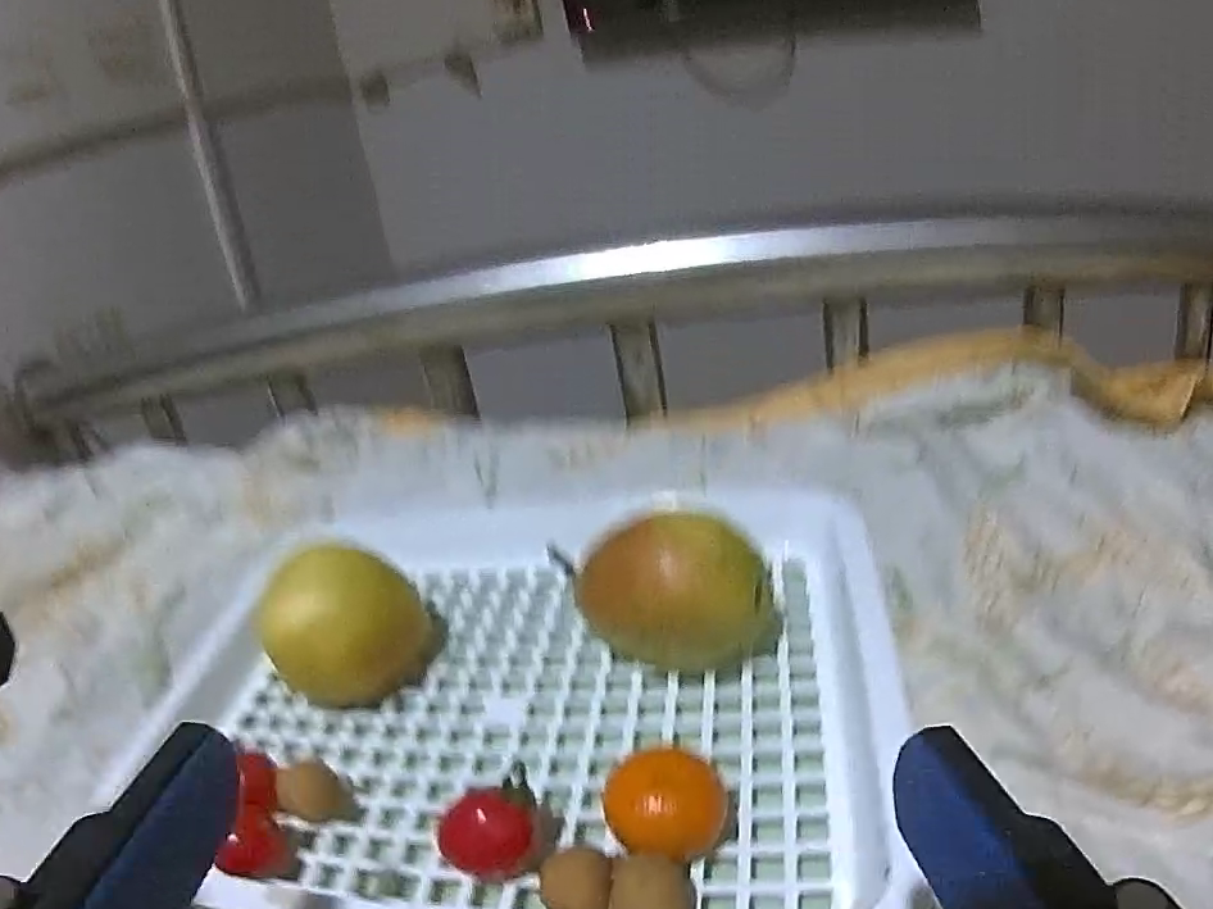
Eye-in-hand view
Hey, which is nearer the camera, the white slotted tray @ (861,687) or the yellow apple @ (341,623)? the white slotted tray
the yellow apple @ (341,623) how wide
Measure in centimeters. 7.8 cm
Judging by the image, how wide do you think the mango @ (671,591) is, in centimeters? 8.1 cm
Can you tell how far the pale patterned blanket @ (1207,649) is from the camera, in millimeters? 253 mm
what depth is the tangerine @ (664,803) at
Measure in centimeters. 23.6 cm
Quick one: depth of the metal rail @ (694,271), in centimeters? 47.9 cm
